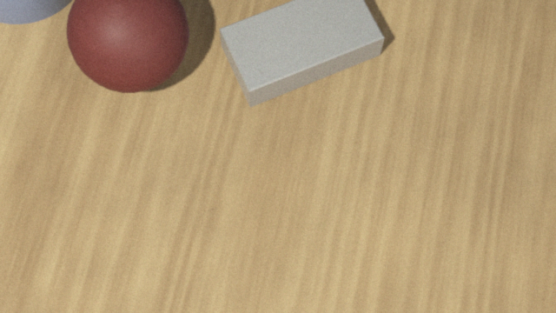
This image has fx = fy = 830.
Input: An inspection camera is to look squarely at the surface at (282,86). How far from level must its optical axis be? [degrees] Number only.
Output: 0
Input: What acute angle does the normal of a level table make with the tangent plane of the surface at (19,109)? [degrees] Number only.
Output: 90
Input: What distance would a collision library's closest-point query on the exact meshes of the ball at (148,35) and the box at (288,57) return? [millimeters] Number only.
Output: 15
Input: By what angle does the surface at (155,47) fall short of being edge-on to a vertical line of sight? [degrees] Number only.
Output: 38
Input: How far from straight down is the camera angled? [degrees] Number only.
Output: 20
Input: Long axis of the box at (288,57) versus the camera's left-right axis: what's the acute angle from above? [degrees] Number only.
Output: 24
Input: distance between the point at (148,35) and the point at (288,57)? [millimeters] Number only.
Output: 69
